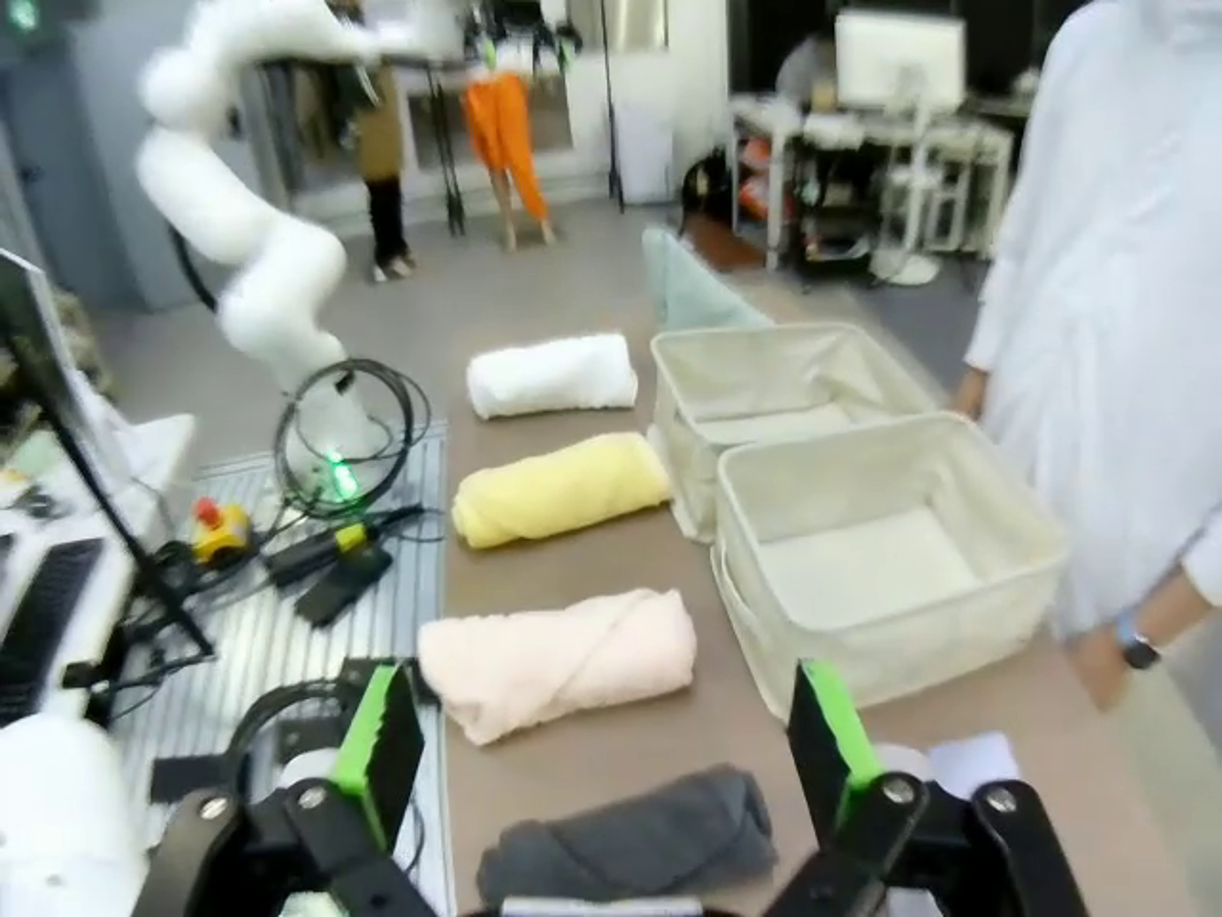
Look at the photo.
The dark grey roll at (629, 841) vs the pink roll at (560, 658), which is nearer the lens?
The dark grey roll
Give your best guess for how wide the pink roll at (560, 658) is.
9.0 cm
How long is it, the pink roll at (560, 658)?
22.6 cm
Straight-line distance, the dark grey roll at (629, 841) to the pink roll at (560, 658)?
16.8 cm
